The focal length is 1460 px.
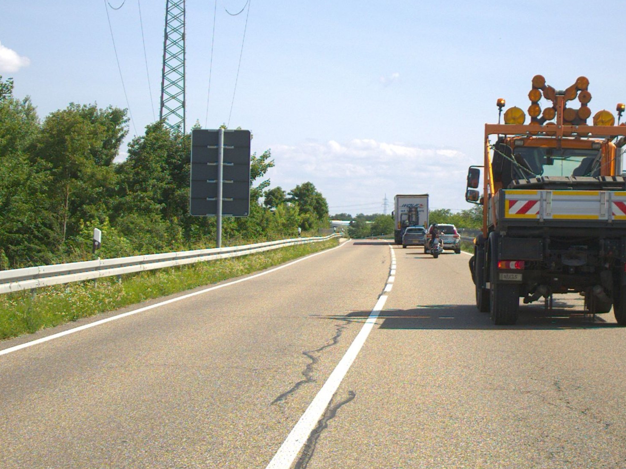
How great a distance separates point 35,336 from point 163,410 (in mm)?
6979

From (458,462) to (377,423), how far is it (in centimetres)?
183

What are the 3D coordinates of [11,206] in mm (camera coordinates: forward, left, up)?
(37921, 7838, 735)

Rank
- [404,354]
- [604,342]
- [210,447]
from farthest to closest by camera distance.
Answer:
[604,342] > [404,354] > [210,447]

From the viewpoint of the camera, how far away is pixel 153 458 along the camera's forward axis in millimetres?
9299

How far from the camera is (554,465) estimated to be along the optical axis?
919cm

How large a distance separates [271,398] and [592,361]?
4.79 m

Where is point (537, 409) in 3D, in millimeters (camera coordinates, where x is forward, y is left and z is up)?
(11843, -1825, -1412)

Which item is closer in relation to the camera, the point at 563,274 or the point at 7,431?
the point at 7,431

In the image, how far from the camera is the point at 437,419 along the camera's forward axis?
1125 cm

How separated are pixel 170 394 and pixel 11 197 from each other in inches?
1046

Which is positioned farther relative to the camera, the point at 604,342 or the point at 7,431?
the point at 604,342

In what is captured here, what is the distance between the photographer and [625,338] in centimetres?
1962

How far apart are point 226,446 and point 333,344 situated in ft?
26.9

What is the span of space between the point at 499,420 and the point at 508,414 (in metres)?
0.24

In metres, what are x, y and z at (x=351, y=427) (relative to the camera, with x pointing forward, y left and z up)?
(10.88, -0.29, -1.43)

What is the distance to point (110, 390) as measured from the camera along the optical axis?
12866mm

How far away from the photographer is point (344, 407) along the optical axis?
38.8ft

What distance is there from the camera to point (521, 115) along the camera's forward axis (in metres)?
23.3

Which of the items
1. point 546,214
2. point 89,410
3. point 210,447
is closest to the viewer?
point 210,447

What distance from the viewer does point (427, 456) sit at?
31.3 ft

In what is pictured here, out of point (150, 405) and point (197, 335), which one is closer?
point (150, 405)

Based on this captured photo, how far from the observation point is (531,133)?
74.2 feet
